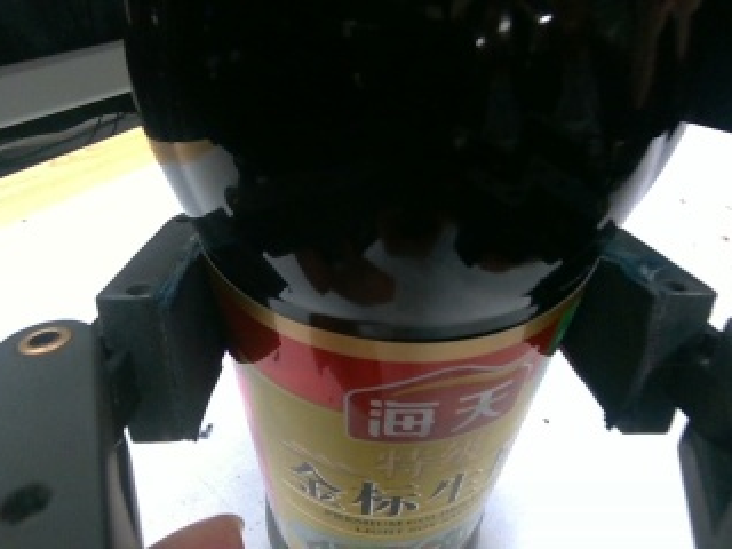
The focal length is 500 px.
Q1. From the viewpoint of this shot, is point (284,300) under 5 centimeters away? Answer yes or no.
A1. no

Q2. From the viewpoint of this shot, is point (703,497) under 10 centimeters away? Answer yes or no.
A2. yes

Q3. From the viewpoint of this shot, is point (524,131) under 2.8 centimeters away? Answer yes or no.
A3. no

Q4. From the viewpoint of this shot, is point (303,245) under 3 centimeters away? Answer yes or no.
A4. no

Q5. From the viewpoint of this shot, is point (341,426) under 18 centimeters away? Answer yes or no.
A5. yes

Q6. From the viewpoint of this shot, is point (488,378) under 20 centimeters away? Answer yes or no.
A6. yes

